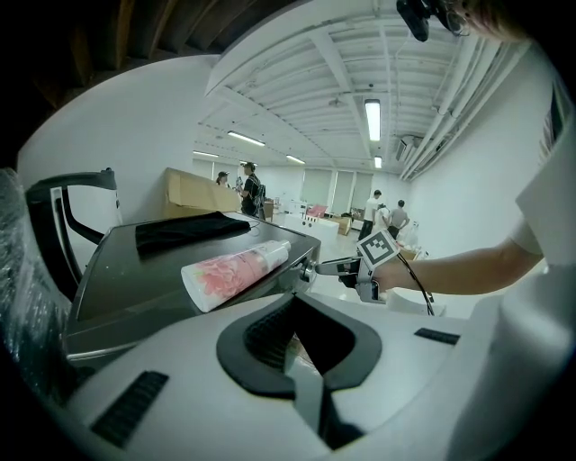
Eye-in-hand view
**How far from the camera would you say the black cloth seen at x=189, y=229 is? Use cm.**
37.9 cm

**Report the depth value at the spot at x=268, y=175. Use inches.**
210.4 in

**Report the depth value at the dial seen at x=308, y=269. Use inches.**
14.4 in

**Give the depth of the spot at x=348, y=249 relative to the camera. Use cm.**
347.6 cm

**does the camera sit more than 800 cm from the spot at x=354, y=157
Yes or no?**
No

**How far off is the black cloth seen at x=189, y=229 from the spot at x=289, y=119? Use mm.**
3281 mm

